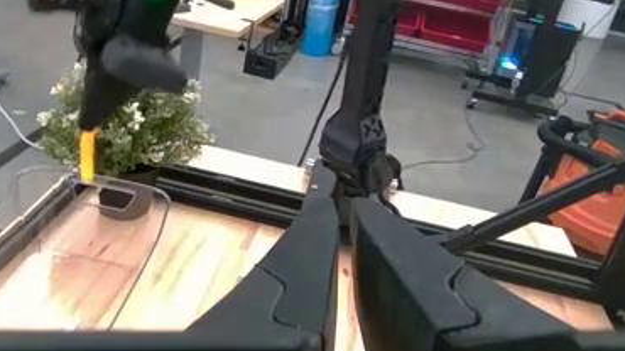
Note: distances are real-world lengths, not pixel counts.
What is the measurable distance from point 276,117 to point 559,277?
8.227ft

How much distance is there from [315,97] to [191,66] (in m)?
1.16

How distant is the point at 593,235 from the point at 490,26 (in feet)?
8.30

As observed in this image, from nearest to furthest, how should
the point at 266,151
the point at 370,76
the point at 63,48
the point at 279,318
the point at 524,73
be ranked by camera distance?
the point at 279,318 < the point at 370,76 < the point at 266,151 < the point at 63,48 < the point at 524,73

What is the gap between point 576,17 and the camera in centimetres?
386.4

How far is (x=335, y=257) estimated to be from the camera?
8.3 cm

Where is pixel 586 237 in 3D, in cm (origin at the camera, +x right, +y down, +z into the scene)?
(105.7, 23.5, 216.1)

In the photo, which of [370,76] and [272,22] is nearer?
[370,76]

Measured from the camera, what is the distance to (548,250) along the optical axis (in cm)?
80.8

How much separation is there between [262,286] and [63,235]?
66.6 cm

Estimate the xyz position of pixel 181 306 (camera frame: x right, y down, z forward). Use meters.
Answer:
(-0.143, 0.142, 0.604)

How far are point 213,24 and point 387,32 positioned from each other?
1363mm

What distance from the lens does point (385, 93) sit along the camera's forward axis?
387.5 centimetres

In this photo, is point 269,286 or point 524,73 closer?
point 269,286

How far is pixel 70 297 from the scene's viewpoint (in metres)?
0.58

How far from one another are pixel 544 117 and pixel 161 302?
3863 mm

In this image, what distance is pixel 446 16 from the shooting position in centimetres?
430.7

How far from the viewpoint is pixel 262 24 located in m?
2.13

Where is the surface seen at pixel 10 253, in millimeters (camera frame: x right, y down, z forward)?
(-340, 88, 610)

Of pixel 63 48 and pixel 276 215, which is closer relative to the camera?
pixel 276 215

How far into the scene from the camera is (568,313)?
725mm

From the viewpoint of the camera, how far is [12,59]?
314.0 cm

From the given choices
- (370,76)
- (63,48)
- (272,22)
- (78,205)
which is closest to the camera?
(370,76)
